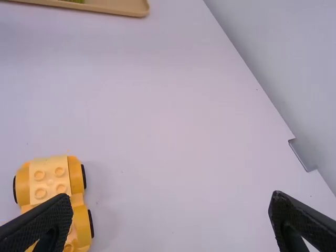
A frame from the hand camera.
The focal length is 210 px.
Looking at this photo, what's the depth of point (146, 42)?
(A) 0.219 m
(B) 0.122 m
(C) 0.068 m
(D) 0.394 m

D

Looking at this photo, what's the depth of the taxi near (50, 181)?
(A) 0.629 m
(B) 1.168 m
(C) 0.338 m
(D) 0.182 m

D

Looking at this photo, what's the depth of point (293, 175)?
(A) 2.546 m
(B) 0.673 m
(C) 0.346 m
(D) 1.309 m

C

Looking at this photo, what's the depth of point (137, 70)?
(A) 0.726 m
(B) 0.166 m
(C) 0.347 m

C

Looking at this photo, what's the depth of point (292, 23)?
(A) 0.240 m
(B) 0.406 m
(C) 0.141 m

B

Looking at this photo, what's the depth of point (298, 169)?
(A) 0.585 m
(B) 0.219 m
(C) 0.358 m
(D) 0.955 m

C

